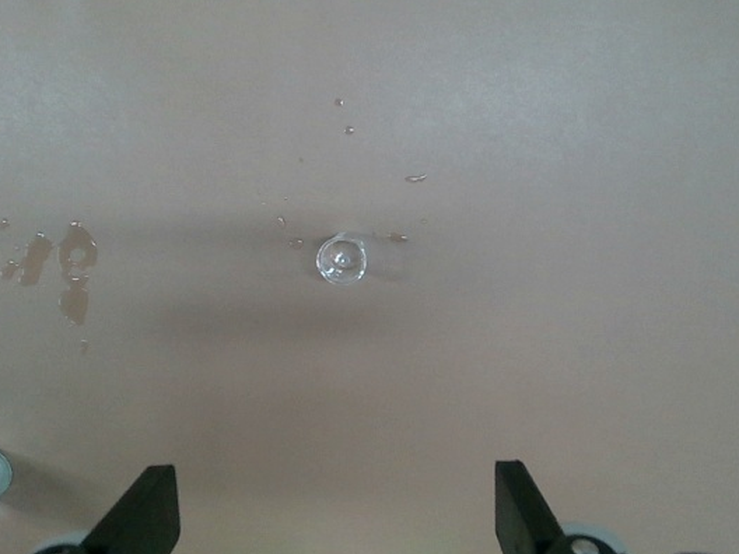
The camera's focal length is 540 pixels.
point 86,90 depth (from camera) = 23.3 inches.
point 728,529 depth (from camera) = 25.9 inches.
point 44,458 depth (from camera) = 27.7 inches.
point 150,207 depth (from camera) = 24.3 inches.
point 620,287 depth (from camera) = 23.6 inches.
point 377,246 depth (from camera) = 24.0 inches.
